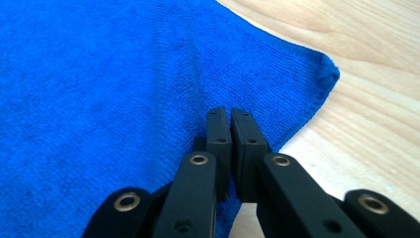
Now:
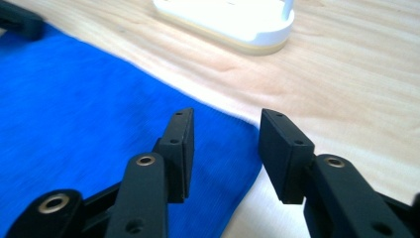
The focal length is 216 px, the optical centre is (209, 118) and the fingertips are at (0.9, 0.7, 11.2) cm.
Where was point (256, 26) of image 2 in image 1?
out of view
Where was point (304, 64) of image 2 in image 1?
[356, 4]
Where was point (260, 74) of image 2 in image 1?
[304, 8]
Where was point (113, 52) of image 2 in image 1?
out of view
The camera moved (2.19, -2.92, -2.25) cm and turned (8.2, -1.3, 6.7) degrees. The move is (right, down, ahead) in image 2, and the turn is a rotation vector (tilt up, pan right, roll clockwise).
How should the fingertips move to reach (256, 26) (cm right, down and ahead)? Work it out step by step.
Match in image 1: out of view, so can't triangulate
Depth ~ 19.6 cm
Right of the camera = (x - centre x) * depth / focal length = (256 - 209) * 19.6 / 216 = 4.3 cm
Down from the camera = (y - centre y) * depth / focal length = (26 - 118) * 19.6 / 216 = -8.3 cm
Offset = (right, down, depth) - fingertips = (4.3, -8.3, 19.6) - (0.9, 0.7, 11.2) = (3.4, -9.0, 8.4) cm
Would the fingertips close on that exact spot? no
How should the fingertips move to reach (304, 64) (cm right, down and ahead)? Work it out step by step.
Match in image 1: (356, 4)
Lens distortion: small
With the camera's turn undone = (356, 4) rotated by (-8.2, 1.3, -6.7) degrees = (341, 24)
Parallax in y = 24 - 64 = -40 px
Pixels from centre = 24 - 118 = -94 px
Depth = (focal length * move down - pixels from centre * move ahead) / parallax = (216 * (-2.92) - (-94) * (-2.25)) / (-40) = (-630.72 - 211.5) / (-40) = -842.22 / (-40) = 21.1 cm
Right of the camera = (x - centre x) * depth / focal length = (304 - 209) * 21.1 / 216 = 9.3 cm
Down from the camera = (y - centre y) * depth / focal length = (64 - 118) * 21.1 / 216 = -5.3 cm
Offset = (right, down, depth) - fingertips = (9.3, -5.3, 21.1) - (0.9, 0.7, 11.2) = (8.4, -6.0, 9.9) cm
Would the fingertips close on that exact spot? no
